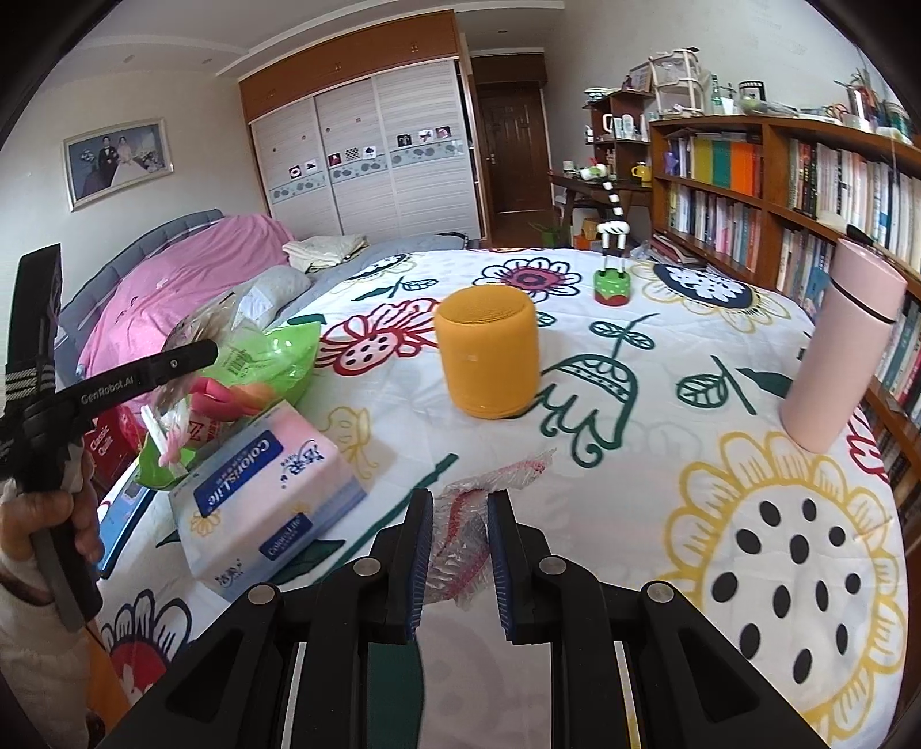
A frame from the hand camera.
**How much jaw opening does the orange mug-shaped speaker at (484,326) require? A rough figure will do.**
About 7 cm.

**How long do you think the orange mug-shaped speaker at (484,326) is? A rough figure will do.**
About 9 cm.

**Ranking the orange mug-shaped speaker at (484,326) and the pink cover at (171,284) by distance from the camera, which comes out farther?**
The pink cover.

